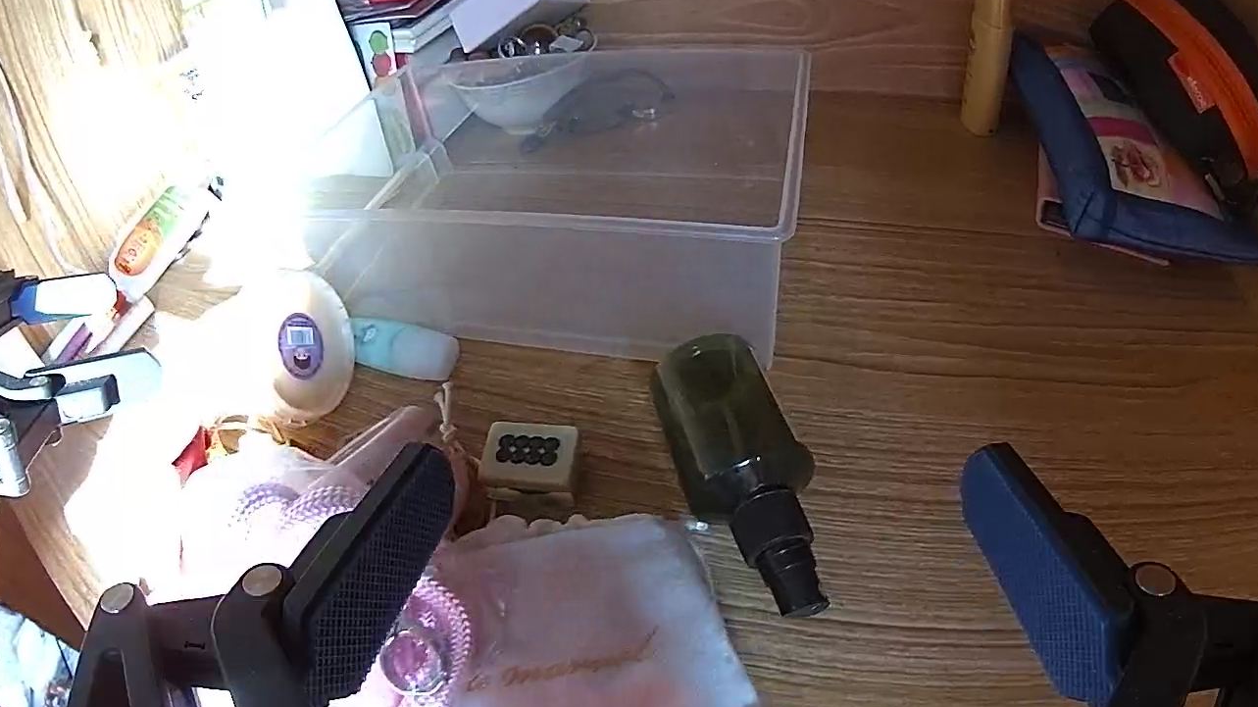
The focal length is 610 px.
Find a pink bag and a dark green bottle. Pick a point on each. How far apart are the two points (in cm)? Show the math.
Pink bag: pixel (578, 669), depth: about 12.0 cm
Dark green bottle: pixel (731, 425), depth: about 17.6 cm
Difference in the image plane: about 6.2 cm
Depth difference = 17.6 - 12.0 = 5.6 cm
Total distance = sqrt(difference in the image plane^2 + depth difference^2) = sqrt(6.2^2 + 5.6^2) = 8.4 cm
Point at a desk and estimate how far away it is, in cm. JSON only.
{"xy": [962, 336], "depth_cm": 24.0}
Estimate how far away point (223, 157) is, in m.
0.387
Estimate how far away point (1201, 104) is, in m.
0.203
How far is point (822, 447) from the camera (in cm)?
20.8
